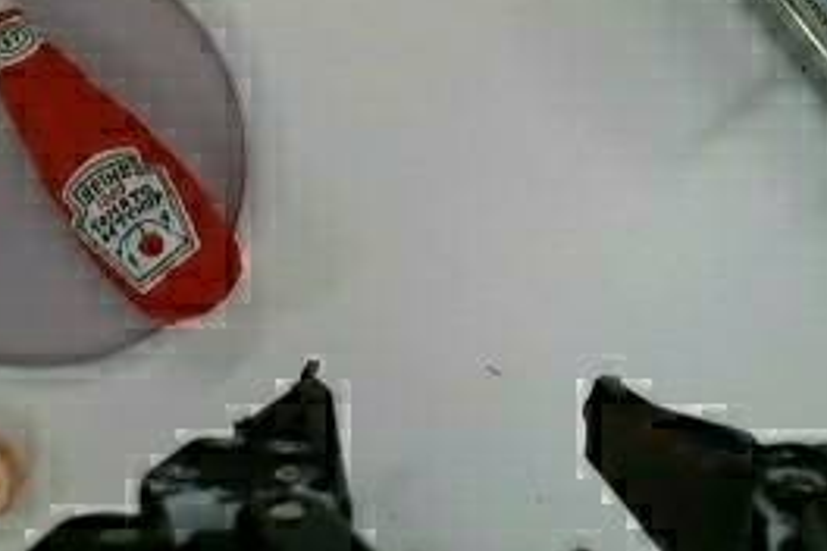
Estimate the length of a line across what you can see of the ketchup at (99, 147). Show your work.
True size ≈ 6.0 cm
Endpoints: (51, 192), (134, 116)
Size in the image = sqrt((134 - 51)^2 + (192 - 116)^2) = 113 px
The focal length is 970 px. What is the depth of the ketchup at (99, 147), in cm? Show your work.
Distance = focal length * true size / size in the image = 970 * 6.0 / 113 = 51.5 cm
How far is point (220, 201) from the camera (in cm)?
56.1
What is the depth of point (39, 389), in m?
0.558
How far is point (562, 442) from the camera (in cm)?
57.2
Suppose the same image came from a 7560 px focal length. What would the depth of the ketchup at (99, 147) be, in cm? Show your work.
Distance = focal length * true size / size in the image = 7560 * 6.0 / 113 = 401.4 cm
